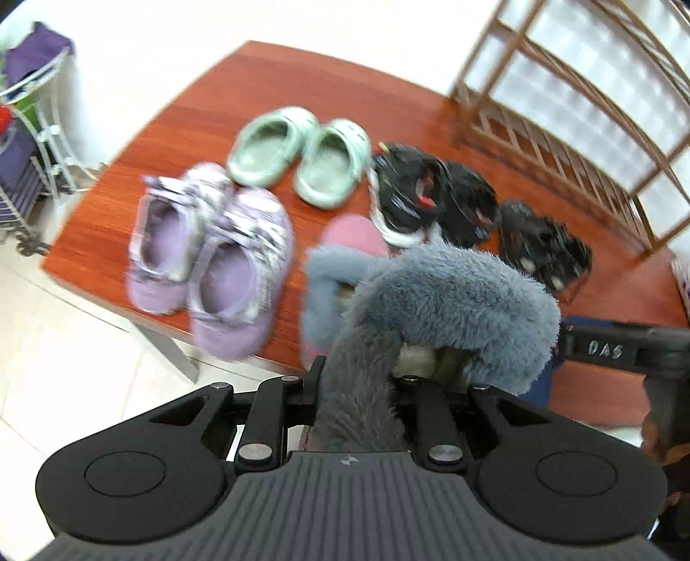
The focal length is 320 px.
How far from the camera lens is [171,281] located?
268 mm

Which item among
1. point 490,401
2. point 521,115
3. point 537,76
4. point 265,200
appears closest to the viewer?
point 490,401

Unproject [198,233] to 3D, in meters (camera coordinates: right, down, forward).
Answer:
(-0.151, -0.049, 0.290)

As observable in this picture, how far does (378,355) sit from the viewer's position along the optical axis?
0.306 ft

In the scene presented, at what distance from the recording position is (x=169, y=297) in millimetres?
276

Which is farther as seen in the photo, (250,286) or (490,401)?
(250,286)

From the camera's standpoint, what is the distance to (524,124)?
63.7 cm

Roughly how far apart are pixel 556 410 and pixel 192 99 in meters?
0.771

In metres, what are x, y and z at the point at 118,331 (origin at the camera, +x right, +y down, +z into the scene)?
(-0.837, 0.172, 0.928)

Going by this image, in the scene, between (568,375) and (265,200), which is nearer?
(265,200)

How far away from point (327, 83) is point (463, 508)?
27.27 inches

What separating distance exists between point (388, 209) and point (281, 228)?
0.418 feet

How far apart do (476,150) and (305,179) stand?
0.397 metres

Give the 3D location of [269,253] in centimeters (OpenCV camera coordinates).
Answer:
(-8.2, -3.0, 31.2)

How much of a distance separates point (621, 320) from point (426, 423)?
69.1 cm

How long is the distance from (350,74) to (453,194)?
0.440 metres

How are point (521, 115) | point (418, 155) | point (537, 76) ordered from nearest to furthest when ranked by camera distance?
point (418, 155), point (537, 76), point (521, 115)

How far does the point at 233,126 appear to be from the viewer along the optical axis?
0.446 metres

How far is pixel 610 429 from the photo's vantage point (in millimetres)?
376

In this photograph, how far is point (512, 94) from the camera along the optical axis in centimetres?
61.8

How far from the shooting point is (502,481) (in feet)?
0.160

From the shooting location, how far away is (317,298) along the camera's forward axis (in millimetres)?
257

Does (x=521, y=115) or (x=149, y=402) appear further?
(x=149, y=402)
